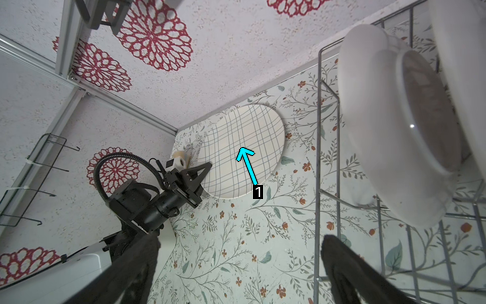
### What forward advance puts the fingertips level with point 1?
About 356mm, forward only.

